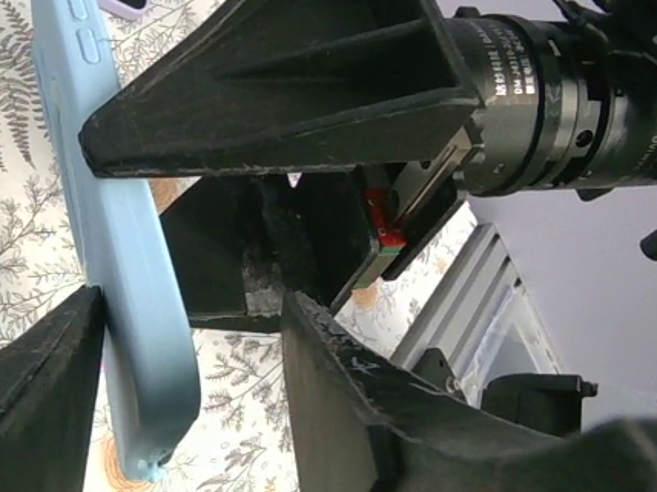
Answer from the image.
Where along the depth axis is the surface at (212, 475), counting from the camera?
(A) 0.582 m
(B) 0.841 m
(C) 0.403 m
(D) 1.214 m
=> (C)
From where this photo was taken, how far away is the surface at (582, 172)?
(A) 0.109 m
(B) 0.226 m
=> (B)
What's the range from the camera to the surface at (396, 454)?
(A) 0.124 m
(B) 0.071 m
=> (B)
Depth check: which is nearer the camera, the surface at (6, 117) or the surface at (401, 377)?
(A) the surface at (6, 117)
(B) the surface at (401, 377)
=> (B)
Which sits further from the lens, the surface at (56, 45) or the surface at (645, 180)?
(A) the surface at (56, 45)
(B) the surface at (645, 180)
=> (B)
